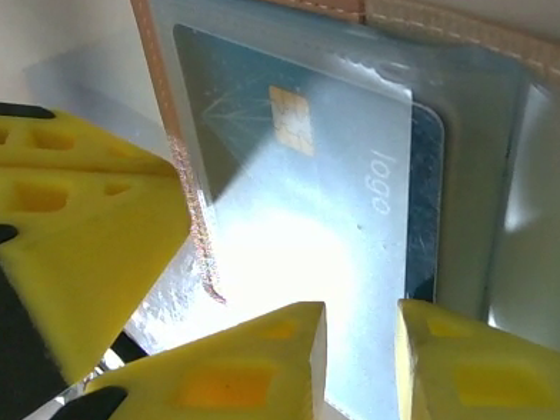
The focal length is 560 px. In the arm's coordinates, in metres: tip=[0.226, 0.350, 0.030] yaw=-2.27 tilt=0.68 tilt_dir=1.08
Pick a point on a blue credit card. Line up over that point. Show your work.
Blue credit card: at (315, 170)
Spot straight below the gripper: (395, 293)
Error right in the image ~ -0.017 m
Error up in the image ~ 0.020 m
Image right, in the arm's axes = (cos(yaw), sin(yaw)) = (cos(-2.27), sin(-2.27)) = (-0.644, -0.765)
Image up, in the arm's axes = (-sin(yaw), cos(yaw)) = (0.765, -0.644)
Move = error right * image right + error up * image up = -0.017 * (-0.644, -0.765) + 0.020 * (0.765, -0.644) = (0.026, 0.000) m
Target = tip + move = (0.226, 0.350) + (0.026, 0.000) = (0.252, 0.350) m
Distance to move = sqrt(0.026**2 + 0.000**2) = 0.026 m
Lined up before the move (within 0.02 m)? 0.026 >= 0.02, so no
